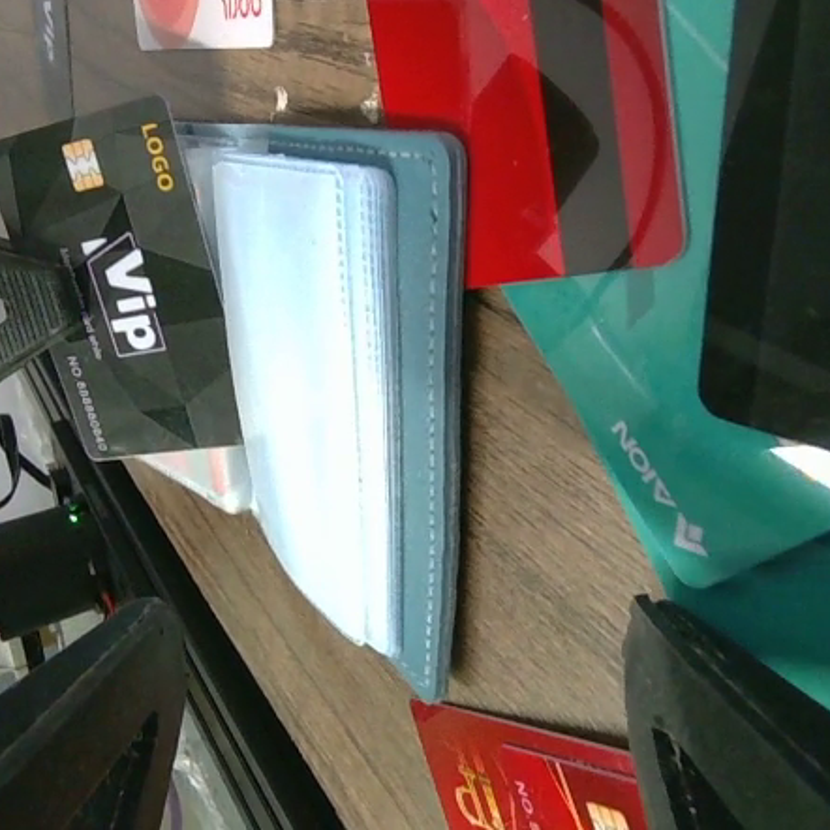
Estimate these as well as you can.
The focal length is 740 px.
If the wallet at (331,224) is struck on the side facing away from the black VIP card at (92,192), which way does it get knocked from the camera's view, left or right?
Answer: Left.
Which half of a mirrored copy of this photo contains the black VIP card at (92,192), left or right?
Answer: Right.
